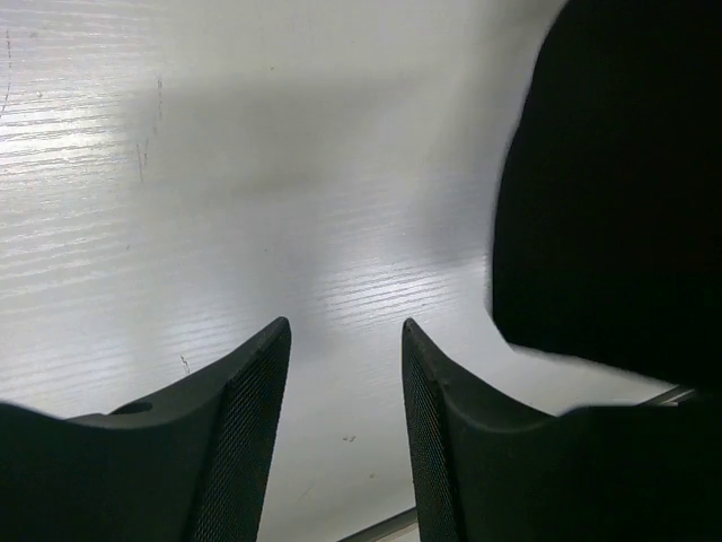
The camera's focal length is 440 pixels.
Operator: The point at [15, 49] is how far from the camera? Tell me briefly.
Robot: Roughly 17.1 centimetres from the viewpoint.
Operator: Estimate the distance from the camera to the point at [433, 261]. Tell me briefly.
Robot: Maybe 27.8 centimetres.
Operator: Judging from the image, how far is the point at [527, 387] from the point at [433, 261]? Tell me briefly.
Robot: Around 14.8 centimetres, point to point.
Operator: depth from camera for the point at [403, 509]
Tell me briefly.
Robot: It's roughly 32.9 centimetres from the lens.
Operator: The point at [166, 286] — depth? Tell me briefly.
Robot: 21.8 centimetres or so.
